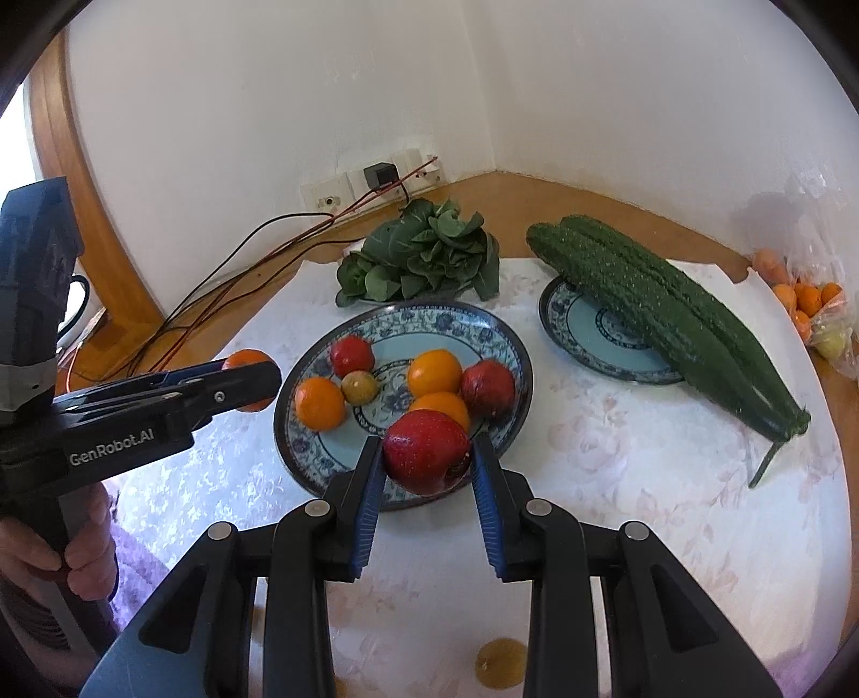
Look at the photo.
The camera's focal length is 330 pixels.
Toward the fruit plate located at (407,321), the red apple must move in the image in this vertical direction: up.
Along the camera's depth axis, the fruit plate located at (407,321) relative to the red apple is farther.
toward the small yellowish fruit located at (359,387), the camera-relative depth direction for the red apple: farther
